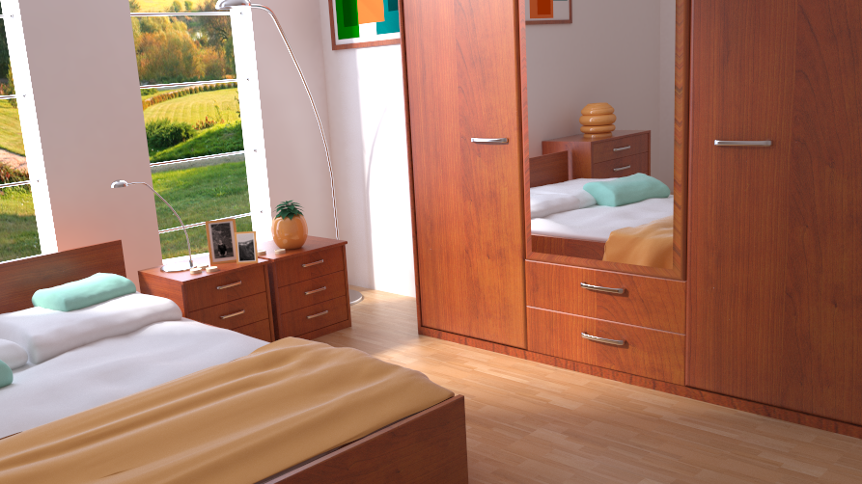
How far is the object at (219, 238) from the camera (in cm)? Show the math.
Endpoints: (219, 219), (224, 262)
Physical span ≈ 19.5 cm
Span in the image = √((224 - 219)² + (262 - 219)²) = 43 px
Focal length ≈ 860 px
Distance = focal length × physical span / span in the image = 860 × 19.5 / 43 = 390.0 cm
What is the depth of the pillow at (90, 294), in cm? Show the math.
Endpoints: (36, 306), (129, 279)
Physical span ≈ 39.0 cm
Span in the image = √((129 - 36)² + (306 - 279)²) = 97 px
Distance = focal length × physical span / span in the image = 860 × 39.0 / 97 = 345.8 cm
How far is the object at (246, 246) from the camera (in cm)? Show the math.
Endpoints: (245, 231), (247, 261)
Physical span ≈ 13.0 cm
Span in the image = √((247 - 245)² + (261 - 231)²) = 30 px
Distance = focal length × physical span / span in the image = 860 × 13.0 / 30 = 372.7 cm
